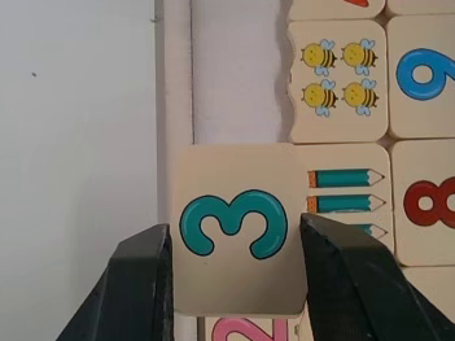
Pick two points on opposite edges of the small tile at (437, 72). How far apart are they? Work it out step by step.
Actual size ≈ 3.5 cm
Edge pixels: (436, 16), (440, 136)
Size in the image = √((440 − 436)² + (136 − 16)²) = 120 px
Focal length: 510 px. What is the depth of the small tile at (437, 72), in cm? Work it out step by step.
Distance from the camera = focal length × actual size / size in the image = 510 × 3.5 / 120 = 14.9 cm
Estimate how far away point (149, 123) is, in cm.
15.3
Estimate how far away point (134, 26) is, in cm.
15.5
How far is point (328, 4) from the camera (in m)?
0.148
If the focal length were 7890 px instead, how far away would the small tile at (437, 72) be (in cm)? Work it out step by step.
Distance from the camera = focal length × actual size / size in the image = 7890 × 3.5 / 120 = 230.1 cm
